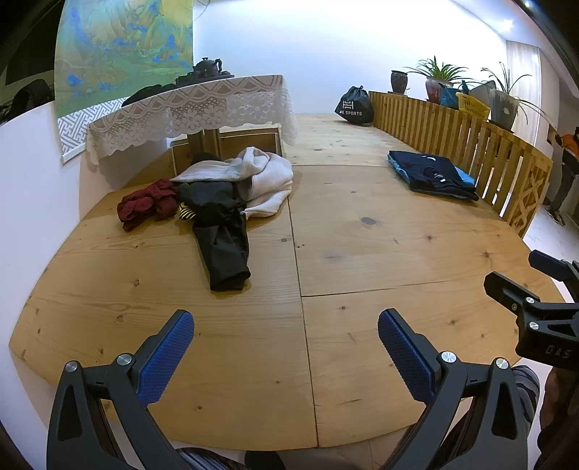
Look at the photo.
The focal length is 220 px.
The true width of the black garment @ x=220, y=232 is 9.2 centimetres.
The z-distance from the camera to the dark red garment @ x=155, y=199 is 44.4 centimetres.
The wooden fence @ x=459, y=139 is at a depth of 62.2 centimetres.
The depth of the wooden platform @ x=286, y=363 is 22.6 centimetres.
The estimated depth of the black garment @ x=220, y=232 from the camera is 37.6 centimetres.
